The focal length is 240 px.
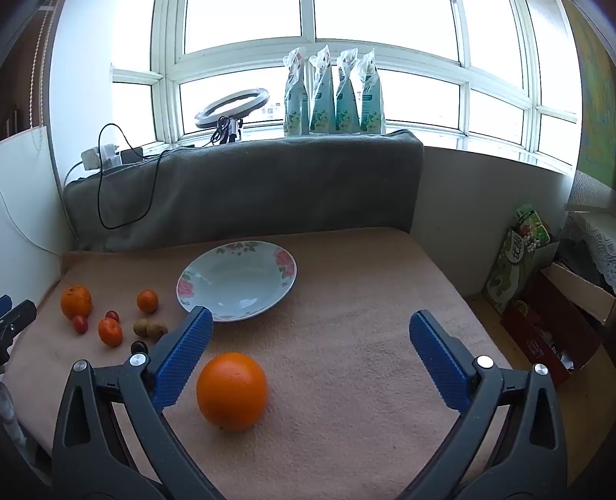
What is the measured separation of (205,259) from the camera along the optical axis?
37.0 centimetres

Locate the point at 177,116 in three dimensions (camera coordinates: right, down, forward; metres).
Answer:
(-0.658, -0.665, 0.928)

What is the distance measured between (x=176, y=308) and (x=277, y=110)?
41.00 inches

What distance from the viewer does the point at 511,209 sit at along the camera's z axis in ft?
1.514

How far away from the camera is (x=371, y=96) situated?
1.525 feet

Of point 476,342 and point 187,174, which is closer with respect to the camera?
point 476,342

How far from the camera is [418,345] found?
0.306 ft

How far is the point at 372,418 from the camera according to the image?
17.4 cm

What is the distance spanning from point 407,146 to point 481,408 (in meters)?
0.421

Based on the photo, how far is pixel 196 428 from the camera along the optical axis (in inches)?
6.37

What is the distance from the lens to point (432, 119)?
1037 mm

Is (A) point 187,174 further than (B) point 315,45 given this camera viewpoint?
No

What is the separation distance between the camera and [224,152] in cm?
35.7

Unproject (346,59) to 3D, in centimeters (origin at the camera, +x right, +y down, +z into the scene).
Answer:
(9.2, -45.5, 42.9)

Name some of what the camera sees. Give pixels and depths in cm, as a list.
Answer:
- floral plate [283,265]: 35.3 cm

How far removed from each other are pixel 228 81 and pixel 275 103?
276 millimetres

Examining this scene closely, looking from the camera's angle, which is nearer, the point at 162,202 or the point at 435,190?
the point at 162,202

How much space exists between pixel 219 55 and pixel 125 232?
934mm
